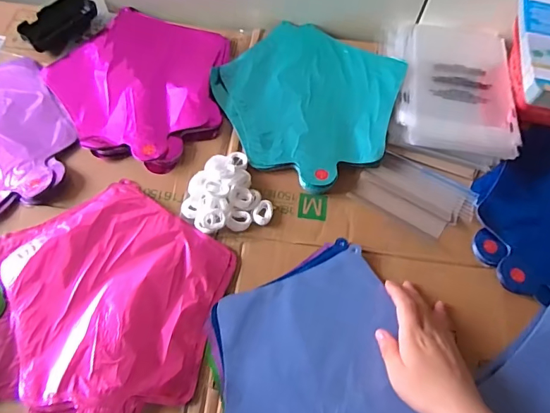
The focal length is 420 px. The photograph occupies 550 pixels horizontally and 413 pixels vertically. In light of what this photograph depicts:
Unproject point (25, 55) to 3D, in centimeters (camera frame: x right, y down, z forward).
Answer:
(-36.2, -21.6, 60.8)

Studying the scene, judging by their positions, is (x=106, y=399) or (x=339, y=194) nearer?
(x=106, y=399)

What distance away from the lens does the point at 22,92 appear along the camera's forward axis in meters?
0.559

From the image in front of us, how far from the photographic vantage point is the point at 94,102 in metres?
0.555

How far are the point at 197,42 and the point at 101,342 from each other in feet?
1.411

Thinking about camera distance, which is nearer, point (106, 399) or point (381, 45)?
point (106, 399)

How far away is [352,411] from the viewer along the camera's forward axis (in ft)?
1.364

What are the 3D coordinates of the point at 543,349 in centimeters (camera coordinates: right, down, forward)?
(28.0, 15.1, 44.7)

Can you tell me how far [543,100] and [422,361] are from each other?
0.319m

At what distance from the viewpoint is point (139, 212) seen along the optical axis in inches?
19.05

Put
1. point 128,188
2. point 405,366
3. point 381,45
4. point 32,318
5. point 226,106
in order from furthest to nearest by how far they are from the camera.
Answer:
point 381,45 > point 226,106 > point 128,188 > point 32,318 > point 405,366

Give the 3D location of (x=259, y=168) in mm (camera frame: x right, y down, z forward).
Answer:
(-21, -45, 521)

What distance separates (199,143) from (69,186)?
166mm

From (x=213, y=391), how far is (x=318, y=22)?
54.9 centimetres

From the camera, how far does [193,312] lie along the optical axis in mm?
440

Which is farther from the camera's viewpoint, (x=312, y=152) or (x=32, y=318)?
(x=312, y=152)

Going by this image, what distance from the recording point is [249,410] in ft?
1.344

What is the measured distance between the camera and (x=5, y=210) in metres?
0.487

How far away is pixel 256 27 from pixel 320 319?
44.4 centimetres

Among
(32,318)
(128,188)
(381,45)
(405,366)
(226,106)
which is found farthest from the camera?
(381,45)

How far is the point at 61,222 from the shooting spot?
483mm

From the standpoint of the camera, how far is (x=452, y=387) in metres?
0.369

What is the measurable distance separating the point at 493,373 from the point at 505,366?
0.015 metres
